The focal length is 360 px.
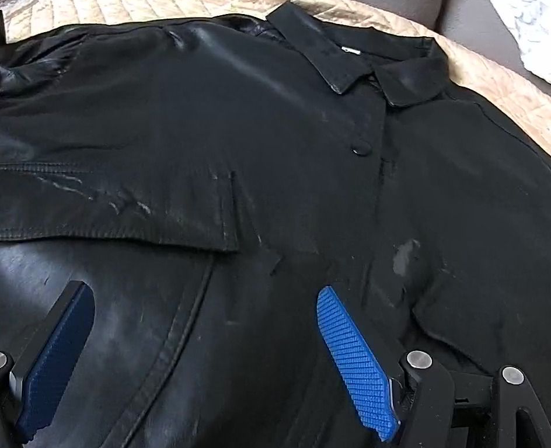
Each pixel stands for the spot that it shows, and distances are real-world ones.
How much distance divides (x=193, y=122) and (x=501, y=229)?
24.3 cm

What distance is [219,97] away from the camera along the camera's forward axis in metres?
0.258

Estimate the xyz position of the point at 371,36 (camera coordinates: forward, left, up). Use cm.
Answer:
(33.9, -11.1, 19.4)

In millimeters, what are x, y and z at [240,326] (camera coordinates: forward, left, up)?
(156, 15, -46)

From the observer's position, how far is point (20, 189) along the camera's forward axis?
171mm

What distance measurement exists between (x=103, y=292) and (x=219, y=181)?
0.309 ft

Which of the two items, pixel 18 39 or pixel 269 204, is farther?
pixel 18 39

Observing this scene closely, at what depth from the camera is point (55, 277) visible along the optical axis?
0.150 meters

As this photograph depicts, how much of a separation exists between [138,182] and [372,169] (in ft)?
0.506

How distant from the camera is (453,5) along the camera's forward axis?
361mm

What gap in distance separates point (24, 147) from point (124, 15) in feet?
0.769

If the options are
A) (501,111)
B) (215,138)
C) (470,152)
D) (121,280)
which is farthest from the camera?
(501,111)

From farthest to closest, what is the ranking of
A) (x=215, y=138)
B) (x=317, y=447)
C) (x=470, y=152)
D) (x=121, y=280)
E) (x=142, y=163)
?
1. (x=470, y=152)
2. (x=215, y=138)
3. (x=142, y=163)
4. (x=121, y=280)
5. (x=317, y=447)

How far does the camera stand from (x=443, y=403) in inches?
2.54

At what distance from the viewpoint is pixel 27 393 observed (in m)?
0.056

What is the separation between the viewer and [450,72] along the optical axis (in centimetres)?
34.7

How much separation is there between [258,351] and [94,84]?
23.4cm

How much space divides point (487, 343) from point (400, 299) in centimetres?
6.6

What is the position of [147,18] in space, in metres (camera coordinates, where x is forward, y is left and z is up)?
(0.333, 0.133, 0.228)

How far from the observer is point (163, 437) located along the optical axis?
0.114 m

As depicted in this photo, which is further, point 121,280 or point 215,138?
point 215,138

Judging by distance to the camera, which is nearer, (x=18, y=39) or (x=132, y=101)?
(x=132, y=101)

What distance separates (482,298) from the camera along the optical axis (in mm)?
199
